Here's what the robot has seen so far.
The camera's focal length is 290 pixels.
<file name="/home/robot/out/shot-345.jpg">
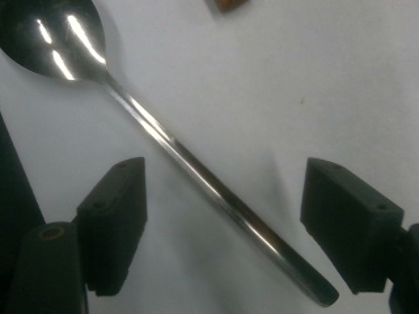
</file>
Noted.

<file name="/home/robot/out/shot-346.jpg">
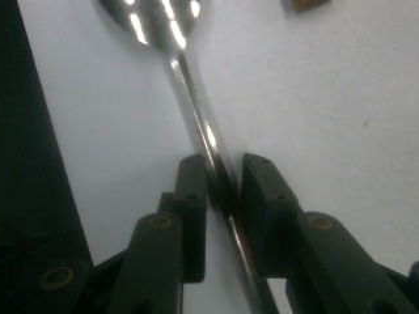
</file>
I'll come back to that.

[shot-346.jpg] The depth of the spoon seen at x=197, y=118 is 11 centimeters.
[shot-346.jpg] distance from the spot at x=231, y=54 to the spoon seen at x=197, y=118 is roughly 3 centimeters
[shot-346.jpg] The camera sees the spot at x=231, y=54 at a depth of 10 centimeters.
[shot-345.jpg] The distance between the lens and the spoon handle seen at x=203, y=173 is 12 centimeters.
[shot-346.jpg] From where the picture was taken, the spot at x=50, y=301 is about 5 centimeters away.
